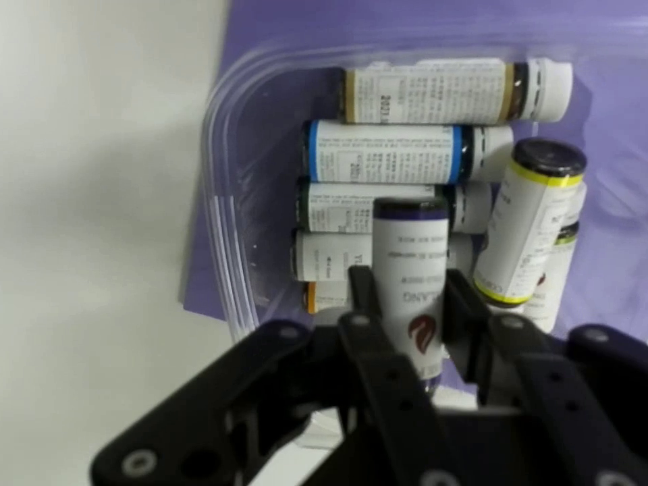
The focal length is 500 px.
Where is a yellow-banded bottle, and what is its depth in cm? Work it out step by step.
Position in the image: (529, 230)
Endpoints: (492, 211), (558, 233)
Span in the image = sqrt((558 - 492)**2 + (233 - 211)**2) = 70 px
Physical span ~ 2.4 cm
Distance from the camera = focal length * physical span / span in the image = 500 * 2.4 / 70 = 17.1 cm
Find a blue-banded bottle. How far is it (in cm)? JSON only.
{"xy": [391, 151], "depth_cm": 18.3}
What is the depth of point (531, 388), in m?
0.09
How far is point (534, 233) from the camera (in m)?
0.17
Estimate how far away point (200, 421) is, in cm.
9.0
